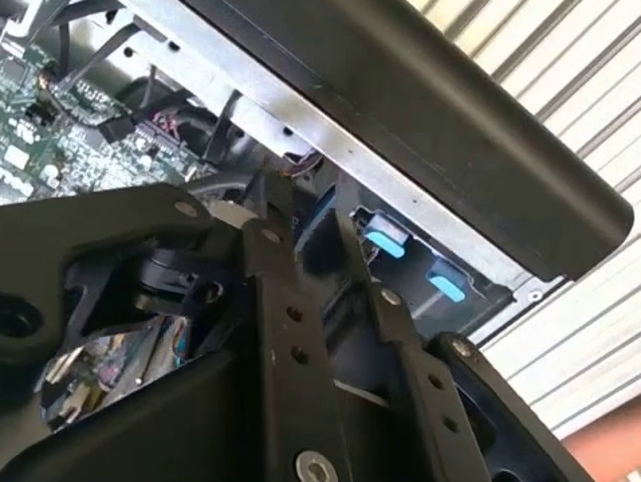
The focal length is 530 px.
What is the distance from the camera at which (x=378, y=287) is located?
12.7 cm

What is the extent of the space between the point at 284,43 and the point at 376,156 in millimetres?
45

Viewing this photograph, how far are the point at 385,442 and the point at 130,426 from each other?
0.133 feet

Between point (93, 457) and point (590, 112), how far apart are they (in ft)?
1.170

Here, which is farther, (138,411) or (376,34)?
(376,34)

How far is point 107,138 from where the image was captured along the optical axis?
11.72 inches

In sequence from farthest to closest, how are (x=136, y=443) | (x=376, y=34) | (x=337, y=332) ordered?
1. (x=376, y=34)
2. (x=337, y=332)
3. (x=136, y=443)

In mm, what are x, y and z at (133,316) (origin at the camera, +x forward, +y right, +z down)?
(98, -35, 14)

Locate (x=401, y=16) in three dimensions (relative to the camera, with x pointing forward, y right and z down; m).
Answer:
(0.155, 0.023, -0.065)

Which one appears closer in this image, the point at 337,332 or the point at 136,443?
the point at 136,443

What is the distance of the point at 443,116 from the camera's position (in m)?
0.165

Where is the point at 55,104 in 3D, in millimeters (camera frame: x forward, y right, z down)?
(310, -161, -83)

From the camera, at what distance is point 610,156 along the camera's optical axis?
35.5cm

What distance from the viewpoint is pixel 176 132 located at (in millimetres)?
317

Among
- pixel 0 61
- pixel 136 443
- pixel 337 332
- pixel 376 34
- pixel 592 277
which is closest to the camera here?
pixel 136 443

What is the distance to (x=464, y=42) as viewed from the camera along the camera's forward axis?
1.040 ft

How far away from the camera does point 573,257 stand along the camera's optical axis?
19.0 cm

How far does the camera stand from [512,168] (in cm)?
17.5

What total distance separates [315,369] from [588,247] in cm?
14.3

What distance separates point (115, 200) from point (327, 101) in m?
0.084

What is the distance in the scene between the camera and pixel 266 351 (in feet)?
0.259

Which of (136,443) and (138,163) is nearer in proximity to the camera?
(136,443)

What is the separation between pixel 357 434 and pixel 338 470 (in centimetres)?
1.8
